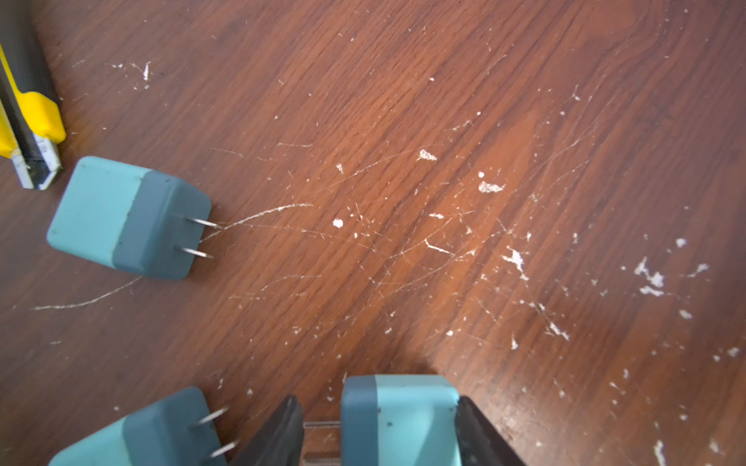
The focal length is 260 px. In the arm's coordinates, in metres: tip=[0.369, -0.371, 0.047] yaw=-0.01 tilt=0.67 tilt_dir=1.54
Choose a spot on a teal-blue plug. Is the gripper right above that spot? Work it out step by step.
Teal-blue plug: pixel (399, 420)
Spot straight below the gripper: (373, 401)
Gap right in the picture ≈ 0.008 m
Gap up in the picture ≈ -0.005 m
Picture right, in the arm's axes = (cos(yaw), sin(yaw)) = (cos(-0.01), sin(-0.01)) = (1.000, -0.010)
Picture up, in the arm's axes = (-sin(yaw), cos(yaw)) = (0.010, 1.000)
Move = gap right × picture right + gap up × picture up = 0.008 × (1.000, -0.010) + (-0.005) × (0.010, 1.000) = (0.008, -0.005) m
Target = tip + move = (0.369, -0.371) + (0.008, -0.005) = (0.377, -0.376) m
Length of the move = √(0.008² + (-0.005)²) = 0.009 m
Lined up (within 0.02 m)? 0.009 < 0.02, so yes
